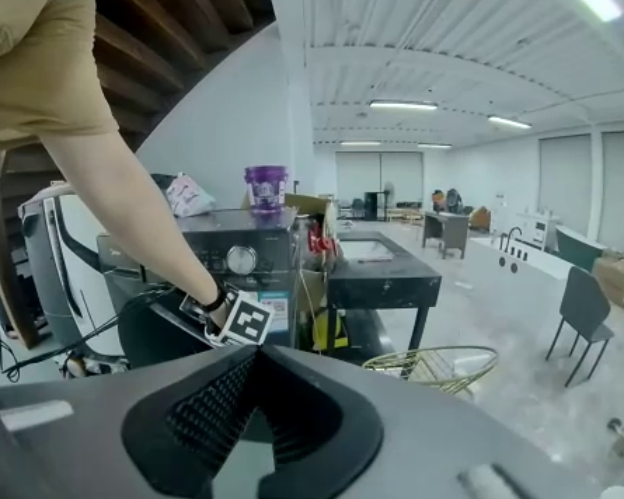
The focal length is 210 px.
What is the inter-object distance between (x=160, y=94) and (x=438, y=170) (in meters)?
6.04

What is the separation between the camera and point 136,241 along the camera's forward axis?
0.21 m

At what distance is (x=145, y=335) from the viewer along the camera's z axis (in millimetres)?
506

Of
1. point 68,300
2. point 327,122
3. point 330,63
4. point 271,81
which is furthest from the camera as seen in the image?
point 327,122

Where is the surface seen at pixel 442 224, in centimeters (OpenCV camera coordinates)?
(238.8, -42.1, 372.0)

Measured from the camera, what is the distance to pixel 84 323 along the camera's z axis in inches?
23.15

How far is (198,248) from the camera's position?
16.82 inches

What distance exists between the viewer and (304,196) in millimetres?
1392

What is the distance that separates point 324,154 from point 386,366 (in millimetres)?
4962

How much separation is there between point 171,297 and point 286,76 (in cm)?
193.7

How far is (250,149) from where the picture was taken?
1.66 meters

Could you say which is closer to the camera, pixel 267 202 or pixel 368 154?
pixel 267 202

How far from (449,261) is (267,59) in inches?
151.77

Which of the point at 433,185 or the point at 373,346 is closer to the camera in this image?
the point at 373,346

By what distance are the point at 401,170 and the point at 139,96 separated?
552.8 cm

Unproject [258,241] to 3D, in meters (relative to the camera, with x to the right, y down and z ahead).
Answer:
(-0.112, -0.016, 0.437)

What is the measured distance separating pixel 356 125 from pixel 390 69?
223.7 cm

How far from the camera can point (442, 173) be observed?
5.15m

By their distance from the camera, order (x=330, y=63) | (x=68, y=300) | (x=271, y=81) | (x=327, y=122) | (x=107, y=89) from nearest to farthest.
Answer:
1. (x=68, y=300)
2. (x=107, y=89)
3. (x=271, y=81)
4. (x=330, y=63)
5. (x=327, y=122)

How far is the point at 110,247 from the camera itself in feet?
1.40

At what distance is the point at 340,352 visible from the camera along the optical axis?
1.13 m

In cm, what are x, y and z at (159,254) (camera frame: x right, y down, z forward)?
(-20.2, 0.8, 23.5)
